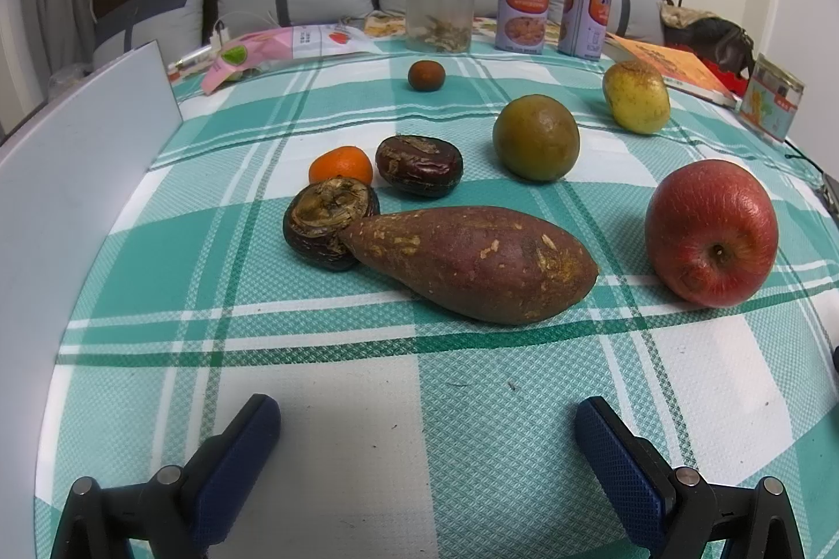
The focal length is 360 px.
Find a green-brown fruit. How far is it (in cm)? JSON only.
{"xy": [536, 136], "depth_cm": 15.9}
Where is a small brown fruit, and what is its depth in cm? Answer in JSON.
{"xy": [427, 76], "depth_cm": 25.1}
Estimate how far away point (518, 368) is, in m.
0.121
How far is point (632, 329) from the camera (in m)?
0.128
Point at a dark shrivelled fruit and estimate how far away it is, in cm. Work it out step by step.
Location: (328, 206)
Edge pixels: (310, 261), (347, 177)
Size in the image = √((347 - 310)² + (261 - 177)²) = 92 px
Actual size ≈ 3.7 cm
Distance from the camera = focal length × actual size / size in the image = 360 × 3.7 / 92 = 14.5 cm
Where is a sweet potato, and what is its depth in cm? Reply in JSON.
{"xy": [485, 263], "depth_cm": 10.7}
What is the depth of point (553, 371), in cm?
11.9
